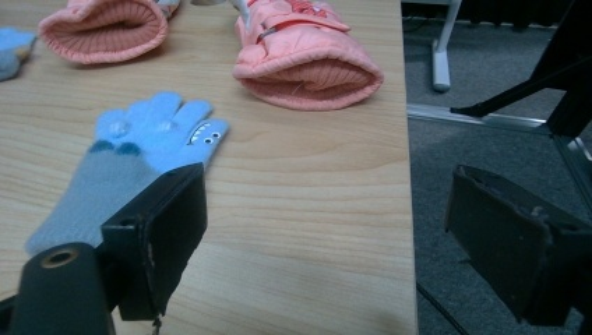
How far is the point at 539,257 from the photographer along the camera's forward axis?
6.0 centimetres

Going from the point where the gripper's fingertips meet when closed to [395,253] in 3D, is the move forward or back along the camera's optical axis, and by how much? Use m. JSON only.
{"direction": "forward", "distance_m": 0.024}

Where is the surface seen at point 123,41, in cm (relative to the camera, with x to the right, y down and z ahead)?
(-15.2, -11.1, 26.6)

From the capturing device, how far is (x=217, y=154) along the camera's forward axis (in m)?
0.186

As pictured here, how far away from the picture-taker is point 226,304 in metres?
0.122

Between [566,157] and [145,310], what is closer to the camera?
[145,310]

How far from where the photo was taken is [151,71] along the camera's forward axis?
264 millimetres

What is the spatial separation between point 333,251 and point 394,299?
0.031m

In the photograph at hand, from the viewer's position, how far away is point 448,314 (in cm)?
69.9

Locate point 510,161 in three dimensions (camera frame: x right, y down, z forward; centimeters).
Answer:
(74.3, -2.0, 104.2)

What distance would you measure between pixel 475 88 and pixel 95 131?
1.531 metres

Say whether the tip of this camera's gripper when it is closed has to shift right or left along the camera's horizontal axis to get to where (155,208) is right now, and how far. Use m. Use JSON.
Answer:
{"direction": "left", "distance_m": 0.039}

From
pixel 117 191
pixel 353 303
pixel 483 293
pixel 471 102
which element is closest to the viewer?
pixel 353 303

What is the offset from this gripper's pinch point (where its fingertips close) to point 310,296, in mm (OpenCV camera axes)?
(-3, 46, 11)

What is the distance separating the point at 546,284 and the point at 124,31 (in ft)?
1.056

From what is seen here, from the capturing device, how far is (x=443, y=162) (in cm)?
104.8

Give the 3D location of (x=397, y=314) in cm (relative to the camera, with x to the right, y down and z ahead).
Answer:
(4.0, 5.8, 11.8)

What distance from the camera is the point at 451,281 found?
0.757 metres

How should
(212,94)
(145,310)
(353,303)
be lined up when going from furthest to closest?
(212,94)
(353,303)
(145,310)

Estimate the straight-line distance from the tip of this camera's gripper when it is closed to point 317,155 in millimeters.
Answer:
72

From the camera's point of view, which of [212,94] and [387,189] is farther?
[212,94]

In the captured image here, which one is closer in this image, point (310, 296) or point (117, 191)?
point (310, 296)

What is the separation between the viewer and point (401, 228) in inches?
5.75

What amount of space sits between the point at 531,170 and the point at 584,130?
35.8 centimetres

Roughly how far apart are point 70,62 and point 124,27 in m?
0.066

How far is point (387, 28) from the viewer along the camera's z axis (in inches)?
12.79

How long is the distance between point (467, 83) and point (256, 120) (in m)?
1.484
